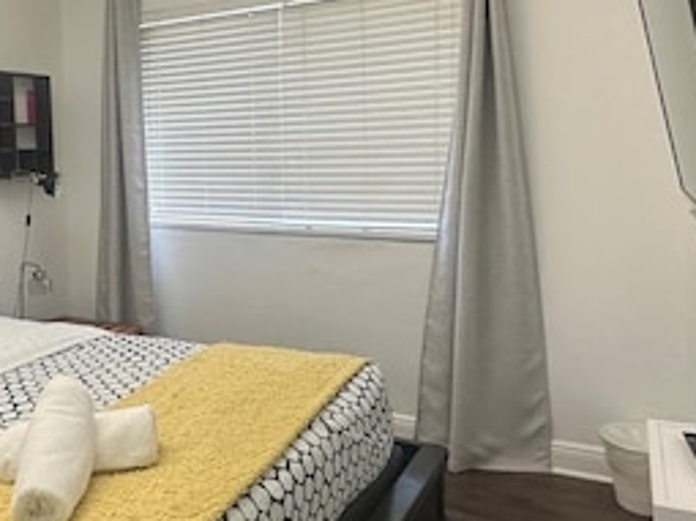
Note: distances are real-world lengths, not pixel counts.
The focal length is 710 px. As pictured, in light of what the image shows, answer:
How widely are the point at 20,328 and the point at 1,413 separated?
927 mm

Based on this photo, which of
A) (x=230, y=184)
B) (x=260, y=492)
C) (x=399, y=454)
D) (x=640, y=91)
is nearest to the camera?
(x=260, y=492)

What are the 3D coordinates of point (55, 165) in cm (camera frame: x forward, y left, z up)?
(382, 168, 54)

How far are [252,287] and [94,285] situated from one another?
1.00 metres

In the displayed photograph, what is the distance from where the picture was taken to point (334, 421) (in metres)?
2.03

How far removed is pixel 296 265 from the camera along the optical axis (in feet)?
12.0

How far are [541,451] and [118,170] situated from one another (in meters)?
2.37

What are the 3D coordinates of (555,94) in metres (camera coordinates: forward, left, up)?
(3.17, -0.80, 0.69)

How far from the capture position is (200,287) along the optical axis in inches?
150

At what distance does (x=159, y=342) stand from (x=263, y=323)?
1.08 m

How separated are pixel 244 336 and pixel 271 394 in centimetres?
170

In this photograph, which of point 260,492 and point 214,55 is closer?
point 260,492

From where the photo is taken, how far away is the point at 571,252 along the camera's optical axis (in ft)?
10.7

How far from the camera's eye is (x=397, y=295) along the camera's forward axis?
11.5 ft

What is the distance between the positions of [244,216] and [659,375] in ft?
6.18

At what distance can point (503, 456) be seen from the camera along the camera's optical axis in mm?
3368

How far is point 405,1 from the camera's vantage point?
3.28m

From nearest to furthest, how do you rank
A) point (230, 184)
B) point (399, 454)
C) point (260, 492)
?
point (260, 492) < point (399, 454) < point (230, 184)

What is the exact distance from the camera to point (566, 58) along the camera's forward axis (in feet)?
10.3

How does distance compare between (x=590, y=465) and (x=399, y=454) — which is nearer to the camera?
(x=399, y=454)

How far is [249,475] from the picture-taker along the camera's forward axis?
5.32 ft

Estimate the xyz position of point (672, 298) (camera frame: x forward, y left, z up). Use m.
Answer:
(3.19, -1.18, -0.13)

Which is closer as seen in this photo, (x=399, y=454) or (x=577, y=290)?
(x=399, y=454)
